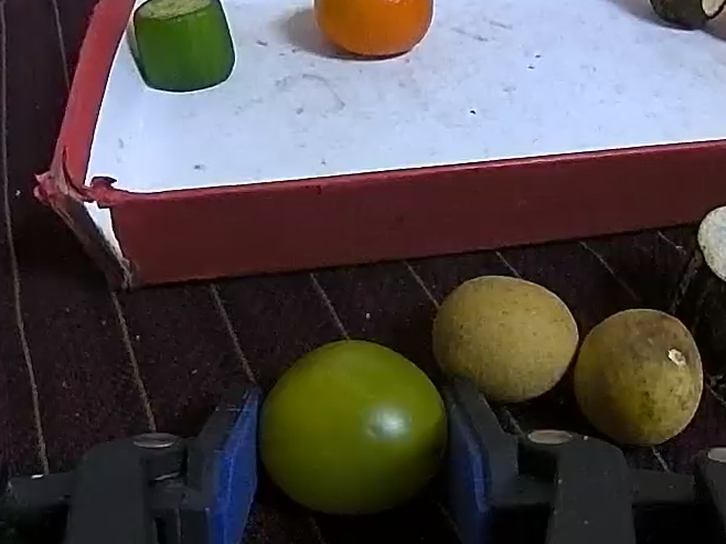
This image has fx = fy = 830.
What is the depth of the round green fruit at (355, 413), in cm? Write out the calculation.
Physical span ≈ 3.2 cm
Endpoints: (343, 514), (364, 341)
Span in pixels = √((364 - 343)² + (514 - 341)²) = 174 px
Distance from the camera = focal length · physical span / span in pixels = 830 · 3.2 / 174 = 15.3 cm
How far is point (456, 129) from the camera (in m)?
0.262
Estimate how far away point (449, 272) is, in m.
0.207
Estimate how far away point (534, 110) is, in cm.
26.9
